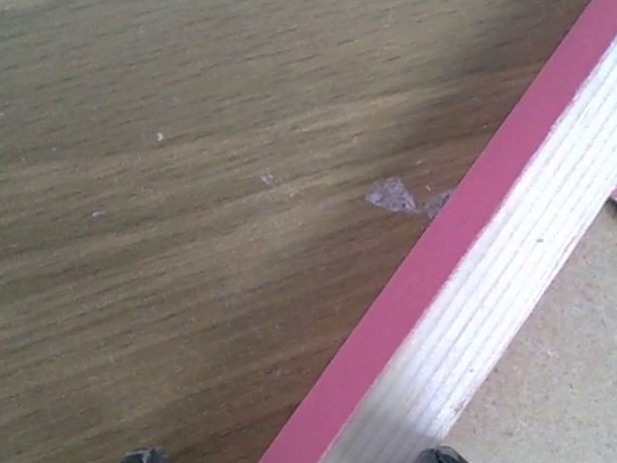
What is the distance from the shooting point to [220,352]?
99 mm

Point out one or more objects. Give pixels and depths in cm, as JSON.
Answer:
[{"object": "rail", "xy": [557, 174], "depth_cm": 9.8}]

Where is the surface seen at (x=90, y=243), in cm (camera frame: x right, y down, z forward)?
(-3.3, 0.2, 9.4)

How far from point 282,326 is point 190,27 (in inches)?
1.96

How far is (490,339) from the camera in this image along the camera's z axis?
9.5 cm

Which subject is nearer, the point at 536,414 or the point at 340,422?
the point at 340,422

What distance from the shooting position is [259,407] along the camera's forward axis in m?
0.100

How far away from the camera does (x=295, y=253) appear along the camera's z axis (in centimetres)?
10.3

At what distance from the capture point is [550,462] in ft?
0.364

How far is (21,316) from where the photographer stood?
0.092 m

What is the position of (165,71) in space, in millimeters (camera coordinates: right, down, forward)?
(-22, -25, 98)

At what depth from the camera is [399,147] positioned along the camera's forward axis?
10.8cm

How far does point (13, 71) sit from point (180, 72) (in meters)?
0.025

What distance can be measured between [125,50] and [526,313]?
7.4cm

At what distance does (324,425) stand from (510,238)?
0.040 meters

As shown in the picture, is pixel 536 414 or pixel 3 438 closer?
pixel 3 438

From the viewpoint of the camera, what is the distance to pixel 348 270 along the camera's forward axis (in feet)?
0.344
